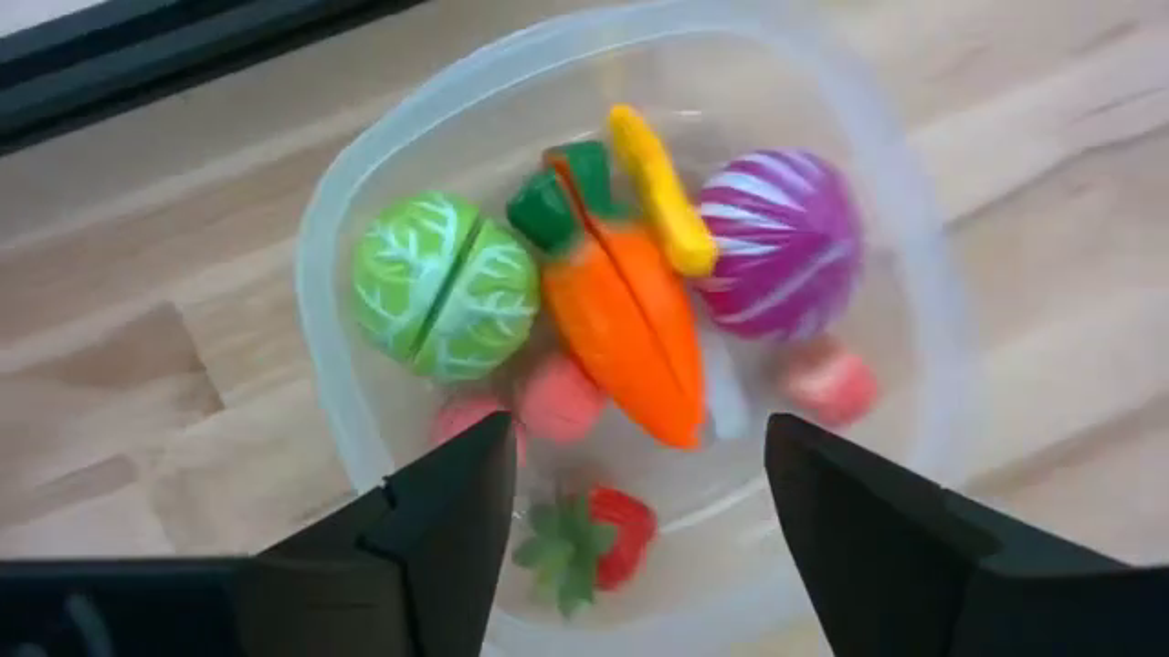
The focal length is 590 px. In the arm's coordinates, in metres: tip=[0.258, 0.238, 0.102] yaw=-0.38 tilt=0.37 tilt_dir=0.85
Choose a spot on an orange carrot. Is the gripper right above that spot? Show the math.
Orange carrot: pixel (632, 320)
Going straight down, the gripper lands at: (597, 399)
Gap right in the picture: about 0.008 m
Gap up in the picture: about 0.023 m
Picture right, in the arm's axes = (cos(yaw), sin(yaw)) = (cos(-0.38), sin(-0.38)) = (0.929, -0.371)
Picture up, in the arm's axes = (-sin(yaw), cos(yaw)) = (0.371, 0.929)
Move = gap right * picture right + gap up * picture up = 0.008 * (0.929, -0.371) + 0.023 * (0.371, 0.929) = (0.016, 0.018) m
Target = tip + move = (0.258, 0.238) + (0.016, 0.018) = (0.274, 0.256) m
Distance to move = sqrt(0.016^2 + 0.018^2) = 0.024 m
Lined up (within 0.02 m)? 0.024 >= 0.02, so no
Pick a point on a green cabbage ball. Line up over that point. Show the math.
Green cabbage ball: pixel (439, 283)
Going straight down, the gripper lands at: (597, 399)
Gap right in the picture: about -0.043 m
Gap up in the picture: about 0.031 m
Picture right, in the arm's axes = (cos(yaw), sin(yaw)) = (cos(-0.38), sin(-0.38)) = (0.929, -0.371)
Picture up, in the arm's axes = (-sin(yaw), cos(yaw)) = (0.371, 0.929)
Move = gap right * picture right + gap up * picture up = -0.043 * (0.929, -0.371) + 0.031 * (0.371, 0.929) = (-0.028, 0.045) m
Target = tip + move = (0.258, 0.238) + (-0.028, 0.045) = (0.230, 0.283) m
Distance to move = sqrt((-0.028)^2 + 0.045^2) = 0.053 m
Lined up to begin with (within 0.02 m)? 0.053 >= 0.02, so no
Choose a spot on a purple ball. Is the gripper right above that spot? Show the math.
Purple ball: pixel (777, 238)
Going straight down, the gripper lands at: (597, 399)
Gap right in the picture: about 0.048 m
Gap up in the picture: about 0.045 m
Picture right, in the arm's axes = (cos(yaw), sin(yaw)) = (cos(-0.38), sin(-0.38)) = (0.929, -0.371)
Picture up, in the arm's axes = (-sin(yaw), cos(yaw)) = (0.371, 0.929)
Move = gap right * picture right + gap up * picture up = 0.048 * (0.929, -0.371) + 0.045 * (0.371, 0.929) = (0.061, 0.024) m
Target = tip + move = (0.258, 0.238) + (0.061, 0.024) = (0.319, 0.262) m
Distance to move = sqrt(0.061^2 + 0.024^2) = 0.066 m
Lined up (within 0.02 m)? 0.066 >= 0.02, so no
